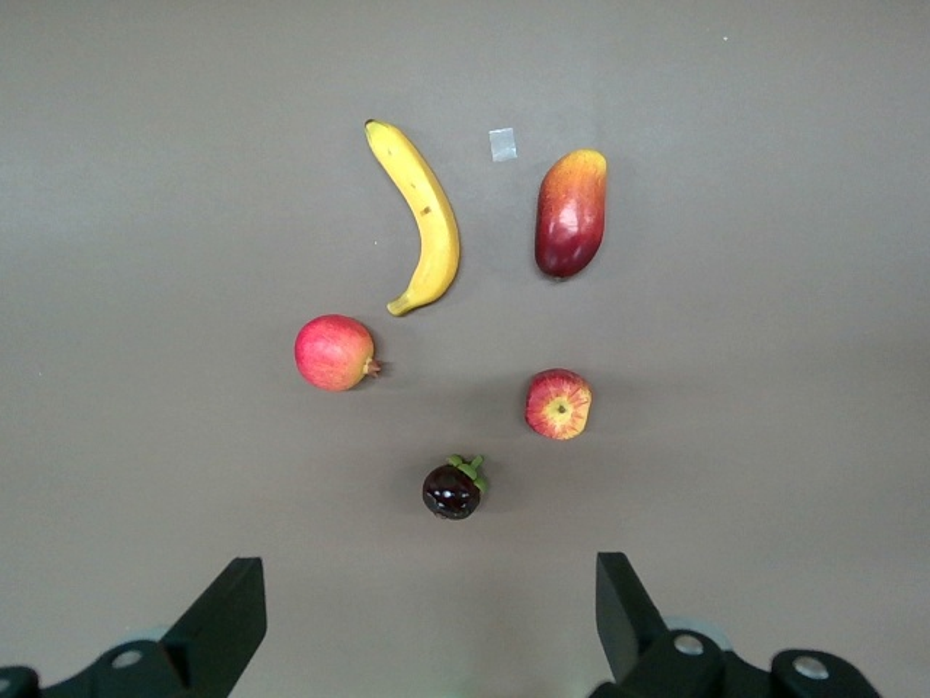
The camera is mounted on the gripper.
A person stands opposite the camera, facing it. Is 'reach left from the pinkish-red round fruit near (x=336, y=354)' the right advice for getting the red-yellow oval fruit near (x=570, y=214)?
Answer:
Yes
If a crop box centered on the apple were slid until it was centered on the pinkish-red round fruit near (x=336, y=354), would it slide right or left?
Answer:
Left
If the arm slides the red-yellow oval fruit near (x=570, y=214) to the right in the image, does that move it away from or toward the banana?
Answer:
Away from
If you had to nudge the apple into the gripper's reach, which direction, left or right, in the camera frame would you nudge it?
Answer:
Left
